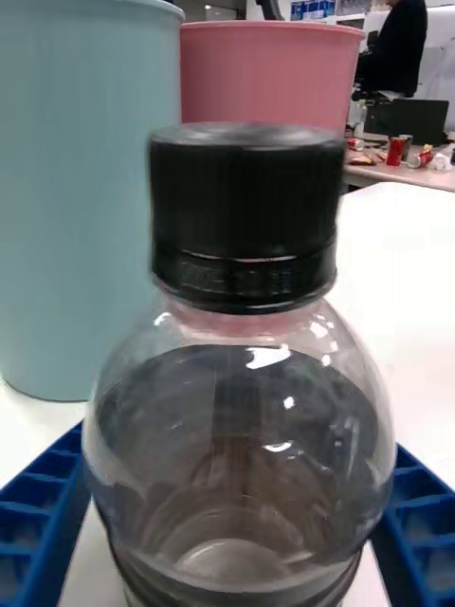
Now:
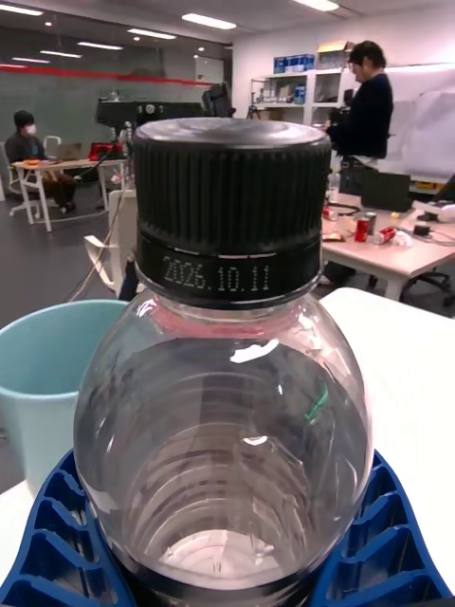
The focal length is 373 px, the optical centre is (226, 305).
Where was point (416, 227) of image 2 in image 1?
[453, 155]
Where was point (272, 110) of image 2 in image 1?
hidden
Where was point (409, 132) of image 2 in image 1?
[436, 82]
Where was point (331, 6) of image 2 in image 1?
out of view
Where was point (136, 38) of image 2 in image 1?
out of view
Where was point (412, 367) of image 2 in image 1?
out of view
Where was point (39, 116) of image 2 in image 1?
hidden
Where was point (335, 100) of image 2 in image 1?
hidden
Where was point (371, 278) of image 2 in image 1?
hidden
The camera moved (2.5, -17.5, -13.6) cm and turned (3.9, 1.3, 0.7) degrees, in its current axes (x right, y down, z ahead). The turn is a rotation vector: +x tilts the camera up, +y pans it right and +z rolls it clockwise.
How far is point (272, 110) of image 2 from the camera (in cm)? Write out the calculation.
In image 1: hidden, so can't triangulate
Depth by eye ≈ 691.2 cm
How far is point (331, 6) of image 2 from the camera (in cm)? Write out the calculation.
In image 1: out of view, so can't triangulate
Depth by eye ≈ 549.0 cm
